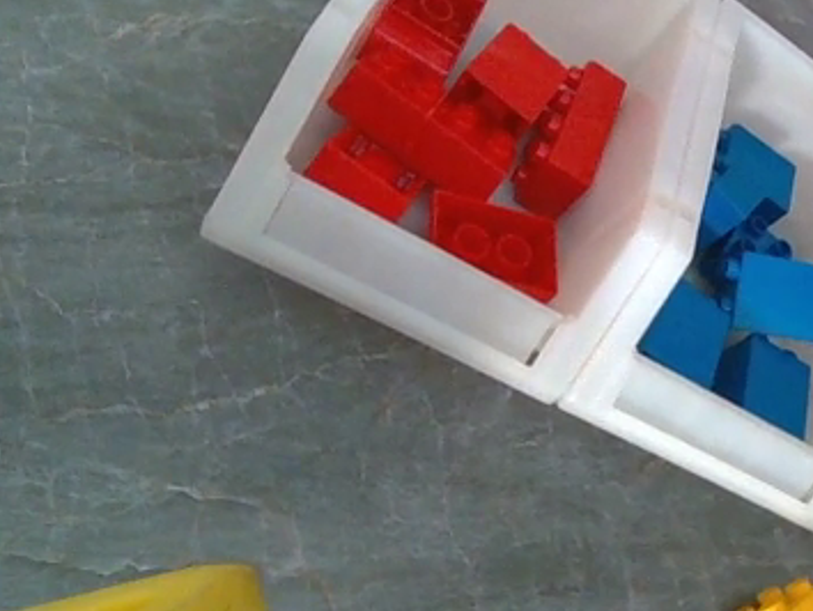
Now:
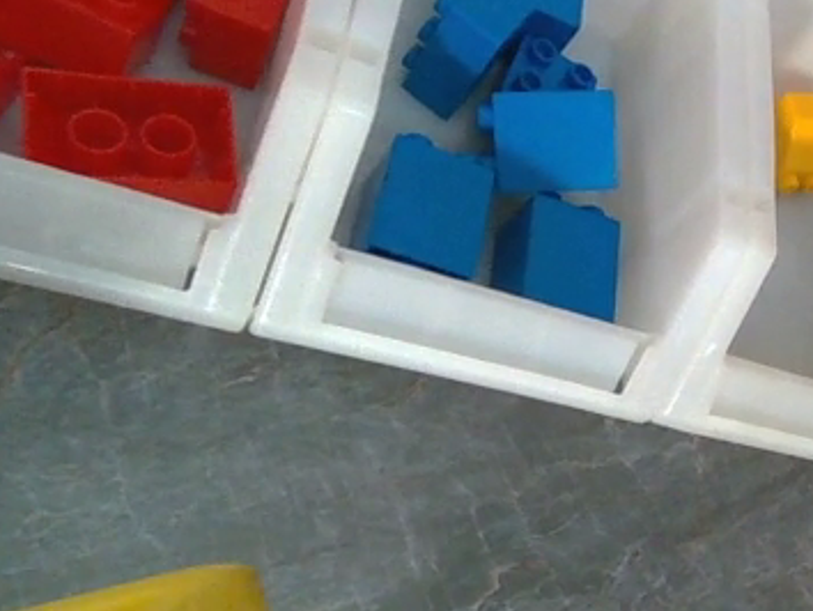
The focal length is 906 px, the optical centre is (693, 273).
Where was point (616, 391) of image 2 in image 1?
[804, 501]
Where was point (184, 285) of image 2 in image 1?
[527, 362]
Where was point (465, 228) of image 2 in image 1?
[705, 352]
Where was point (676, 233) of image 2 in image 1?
out of view
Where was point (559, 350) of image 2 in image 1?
[769, 459]
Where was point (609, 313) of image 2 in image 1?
[803, 436]
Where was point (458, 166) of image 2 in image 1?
[704, 304]
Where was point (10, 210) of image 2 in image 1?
[436, 289]
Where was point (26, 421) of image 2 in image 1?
[390, 446]
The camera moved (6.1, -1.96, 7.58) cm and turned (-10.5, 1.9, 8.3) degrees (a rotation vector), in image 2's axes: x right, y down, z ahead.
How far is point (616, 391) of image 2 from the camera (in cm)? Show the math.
Match in image 1: (804, 501)
Lens distortion: small
Corrected for the turn = (804, 501) rotated by (10.5, -1.9, -8.3) degrees = (790, 315)
Disparity in x = 790 − 616 = 174 px
Pixels from centre = 790 − 693 = 97 px
Depth = (focal length × move right − pixels from centre × move ahead) / disparity = (906 × 6.1 − 97 × 7.58) / 174 = (5526.6 − 735.26) / 174 = 4791.34 / 174 = 27.5 cm
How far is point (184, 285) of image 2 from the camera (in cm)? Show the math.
Match in image 1: (527, 362)
Lens distortion: small
Corrected for the turn = (527, 362) rotated by (10.5, -1.9, -8.3) degrees = (499, 221)
Disparity in x = 499 − 184 = 315 px
Pixels from centre = 499 − 693 = -194 px
Depth = (focal length × move right − pixels from centre × move ahead) / disparity = (906 × 6.1 − (-194) × 7.58) / 315 = (5526.6 − (-1470.52)) / 315 = 6997.12 / 315 = 22.2 cm
